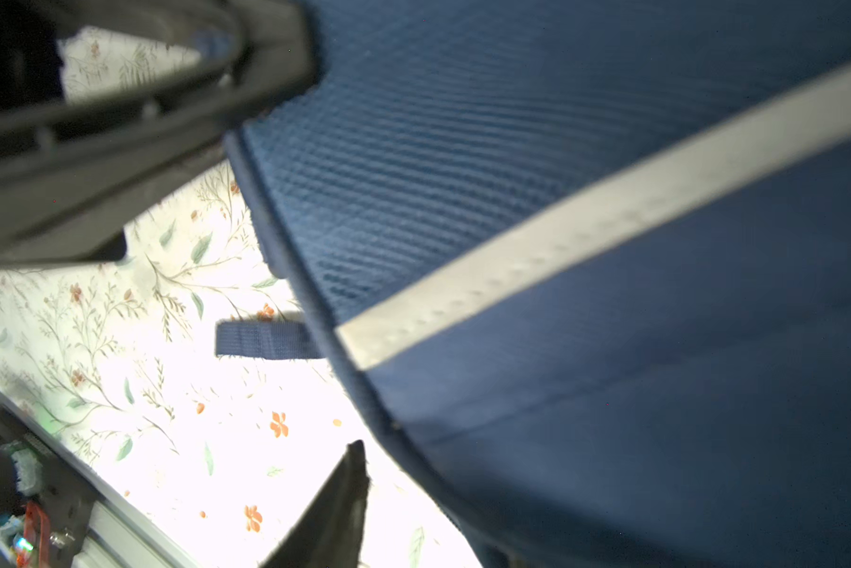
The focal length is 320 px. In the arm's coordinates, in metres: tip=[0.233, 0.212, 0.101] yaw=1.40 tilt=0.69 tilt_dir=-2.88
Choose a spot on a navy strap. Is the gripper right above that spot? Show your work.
Navy strap: pixel (269, 340)
Where the gripper would land: (487, 396)
Offset right in the picture ≈ -0.154 m
Offset up in the picture ≈ 0.028 m
Picture right, in the arm's axes = (cos(yaw), sin(yaw)) = (cos(1.40), sin(1.40)) = (0.170, 0.985)
Picture up, in the arm's axes = (-sin(yaw), cos(yaw)) = (-0.985, 0.170)
Move = offset right × picture right + offset up × picture up = -0.154 × (0.170, 0.985) + 0.028 × (-0.985, 0.170) = (-0.054, -0.147) m
Target = tip + move = (0.233, 0.212) + (-0.054, -0.147) = (0.179, 0.065) m
Length of the move = √((-0.054)² + (-0.147)²) = 0.157 m
Lined up (within 0.02 m)? 0.157 ≥ 0.02, so no
